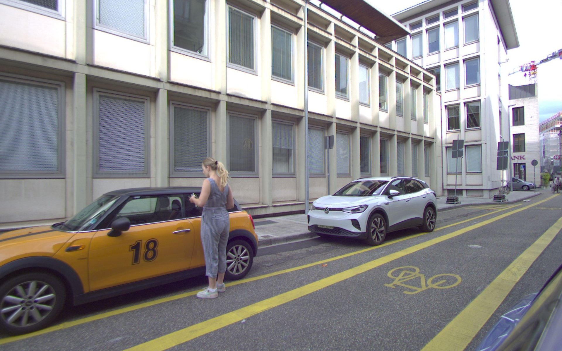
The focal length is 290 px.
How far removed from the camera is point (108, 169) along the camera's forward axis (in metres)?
7.66

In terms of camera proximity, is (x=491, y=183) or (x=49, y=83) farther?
(x=491, y=183)

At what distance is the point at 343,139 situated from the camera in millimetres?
14345

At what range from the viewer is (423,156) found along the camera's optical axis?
1970 cm

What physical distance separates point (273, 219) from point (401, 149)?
35.8 ft

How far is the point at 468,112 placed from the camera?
26313mm

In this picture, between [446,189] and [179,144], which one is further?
[446,189]

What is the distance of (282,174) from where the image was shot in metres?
11.6

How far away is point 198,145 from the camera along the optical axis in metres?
9.73

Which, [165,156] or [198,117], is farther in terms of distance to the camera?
[198,117]

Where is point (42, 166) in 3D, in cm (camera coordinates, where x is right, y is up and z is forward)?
(-545, 13, 676)

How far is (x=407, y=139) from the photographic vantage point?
18561 millimetres

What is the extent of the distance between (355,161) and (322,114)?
3333 millimetres

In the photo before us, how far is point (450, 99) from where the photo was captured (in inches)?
905

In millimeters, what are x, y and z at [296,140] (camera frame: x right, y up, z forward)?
(784, 1264, 12142)

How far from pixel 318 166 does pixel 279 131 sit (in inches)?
96.6

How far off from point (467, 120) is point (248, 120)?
1932 cm

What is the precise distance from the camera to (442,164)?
74.8 ft

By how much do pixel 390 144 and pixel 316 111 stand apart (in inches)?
279

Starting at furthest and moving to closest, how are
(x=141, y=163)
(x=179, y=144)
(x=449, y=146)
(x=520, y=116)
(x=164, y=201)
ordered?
(x=520, y=116)
(x=449, y=146)
(x=179, y=144)
(x=141, y=163)
(x=164, y=201)

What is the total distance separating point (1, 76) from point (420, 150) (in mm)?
20766

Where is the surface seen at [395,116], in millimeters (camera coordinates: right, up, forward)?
(6993, 3179, 17205)

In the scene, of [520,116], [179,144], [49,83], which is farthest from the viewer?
[520,116]
